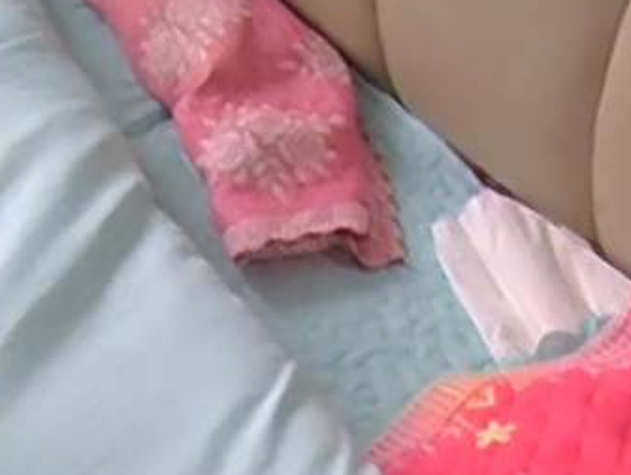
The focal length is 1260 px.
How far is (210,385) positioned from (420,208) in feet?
1.513

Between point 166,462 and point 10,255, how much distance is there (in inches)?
9.26

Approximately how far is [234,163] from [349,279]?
149 millimetres

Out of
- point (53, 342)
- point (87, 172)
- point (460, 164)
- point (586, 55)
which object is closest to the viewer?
point (53, 342)

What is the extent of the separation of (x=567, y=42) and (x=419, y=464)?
15.39 inches

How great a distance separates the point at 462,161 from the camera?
1.150 m

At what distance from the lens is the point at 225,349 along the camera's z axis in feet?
2.461

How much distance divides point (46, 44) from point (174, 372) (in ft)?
1.786

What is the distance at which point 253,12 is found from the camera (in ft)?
4.142

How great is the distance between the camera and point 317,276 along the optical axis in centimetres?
105.0

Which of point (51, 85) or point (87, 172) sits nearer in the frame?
point (87, 172)

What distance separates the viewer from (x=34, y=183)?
0.912 metres

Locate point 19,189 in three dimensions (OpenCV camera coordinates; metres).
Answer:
(-0.214, -0.035, 0.904)

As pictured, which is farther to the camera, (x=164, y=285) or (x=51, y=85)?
(x=51, y=85)

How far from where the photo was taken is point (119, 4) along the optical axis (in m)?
1.325

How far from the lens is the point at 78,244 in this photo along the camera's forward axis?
0.840 m

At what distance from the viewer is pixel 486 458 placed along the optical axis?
2.624 feet

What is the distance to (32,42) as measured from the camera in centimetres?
115.4

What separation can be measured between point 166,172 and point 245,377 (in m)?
0.481

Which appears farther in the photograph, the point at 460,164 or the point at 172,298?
the point at 460,164

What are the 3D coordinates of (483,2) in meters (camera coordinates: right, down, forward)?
(0.142, -0.199, 1.080)

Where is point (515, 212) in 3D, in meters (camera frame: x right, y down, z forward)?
(0.165, -0.021, 1.058)

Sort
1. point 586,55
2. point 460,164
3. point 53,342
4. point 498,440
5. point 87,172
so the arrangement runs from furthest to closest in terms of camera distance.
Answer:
1. point 460,164
2. point 586,55
3. point 87,172
4. point 498,440
5. point 53,342
